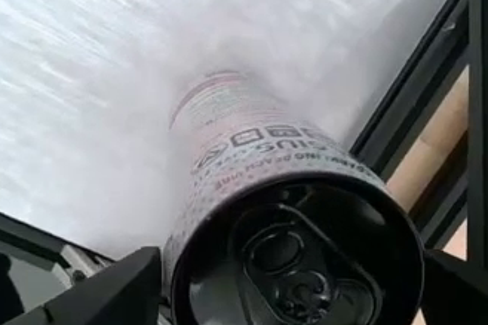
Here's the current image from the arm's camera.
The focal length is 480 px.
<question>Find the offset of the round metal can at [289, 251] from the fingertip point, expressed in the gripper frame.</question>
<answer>0.001 m to the left, then 0.006 m up, then 0.003 m back</answer>
